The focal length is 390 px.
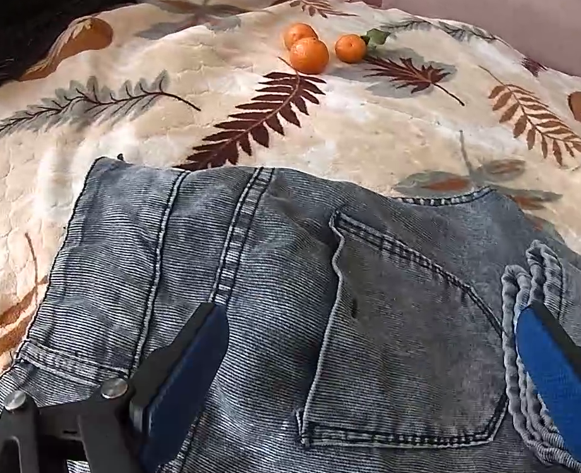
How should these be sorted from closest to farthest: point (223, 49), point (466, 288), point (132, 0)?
1. point (466, 288)
2. point (223, 49)
3. point (132, 0)

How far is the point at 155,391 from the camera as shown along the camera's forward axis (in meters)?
0.08

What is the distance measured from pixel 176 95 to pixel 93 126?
7.5 cm

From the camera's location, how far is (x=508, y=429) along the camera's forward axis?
0.528 feet

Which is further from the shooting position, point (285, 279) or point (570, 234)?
point (570, 234)

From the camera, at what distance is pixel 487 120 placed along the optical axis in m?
0.35

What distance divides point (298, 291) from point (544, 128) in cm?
35.8

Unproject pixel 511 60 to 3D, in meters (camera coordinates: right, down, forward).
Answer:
(0.317, -0.258, 0.456)

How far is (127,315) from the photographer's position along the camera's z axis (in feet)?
0.54

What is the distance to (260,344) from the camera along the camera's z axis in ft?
0.50

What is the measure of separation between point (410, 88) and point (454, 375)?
29.9cm

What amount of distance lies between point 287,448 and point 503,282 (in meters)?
0.17

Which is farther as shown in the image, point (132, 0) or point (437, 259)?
point (132, 0)

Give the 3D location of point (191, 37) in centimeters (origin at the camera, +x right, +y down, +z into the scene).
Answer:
(-10.6, -18.9, 33.6)

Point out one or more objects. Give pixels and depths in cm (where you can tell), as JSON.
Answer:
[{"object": "dark garment", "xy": [11, 0]}, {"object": "pink headboard", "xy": [496, 0], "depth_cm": 48.3}, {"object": "hem cuffs", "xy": [537, 273], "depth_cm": 20.8}, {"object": "leaf-print blanket", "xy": [371, 119], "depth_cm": 32.4}]

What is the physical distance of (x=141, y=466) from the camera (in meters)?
0.06

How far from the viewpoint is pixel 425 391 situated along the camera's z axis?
0.17 meters

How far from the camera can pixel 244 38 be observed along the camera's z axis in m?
0.37
